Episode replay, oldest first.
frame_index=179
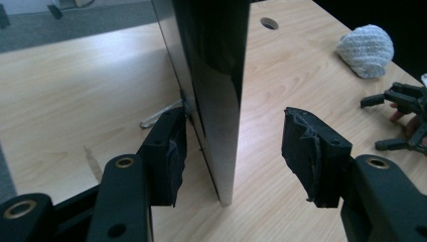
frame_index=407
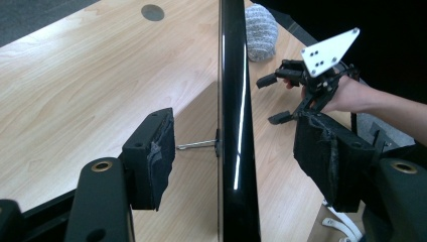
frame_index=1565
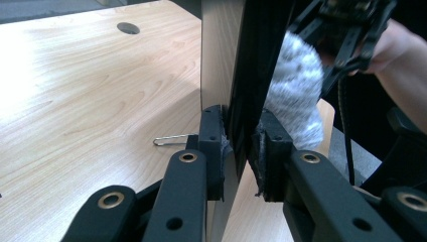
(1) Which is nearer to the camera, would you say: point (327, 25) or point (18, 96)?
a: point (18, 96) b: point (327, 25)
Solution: b
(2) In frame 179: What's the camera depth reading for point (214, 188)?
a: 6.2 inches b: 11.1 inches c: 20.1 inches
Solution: b
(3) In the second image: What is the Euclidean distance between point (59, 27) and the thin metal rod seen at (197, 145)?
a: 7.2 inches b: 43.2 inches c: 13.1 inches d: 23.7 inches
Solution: c
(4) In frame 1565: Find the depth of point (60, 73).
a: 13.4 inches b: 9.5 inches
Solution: a
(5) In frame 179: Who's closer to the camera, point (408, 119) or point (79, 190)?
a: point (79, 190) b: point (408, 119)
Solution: a
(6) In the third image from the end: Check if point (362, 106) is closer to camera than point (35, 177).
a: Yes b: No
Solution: b
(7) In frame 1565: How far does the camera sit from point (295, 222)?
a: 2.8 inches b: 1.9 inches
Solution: a
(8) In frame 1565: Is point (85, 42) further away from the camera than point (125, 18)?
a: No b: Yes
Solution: a
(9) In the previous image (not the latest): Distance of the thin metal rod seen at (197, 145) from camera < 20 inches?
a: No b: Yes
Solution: b
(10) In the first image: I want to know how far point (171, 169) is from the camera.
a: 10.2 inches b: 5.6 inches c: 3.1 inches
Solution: c
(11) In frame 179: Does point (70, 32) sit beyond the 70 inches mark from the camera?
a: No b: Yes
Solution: a
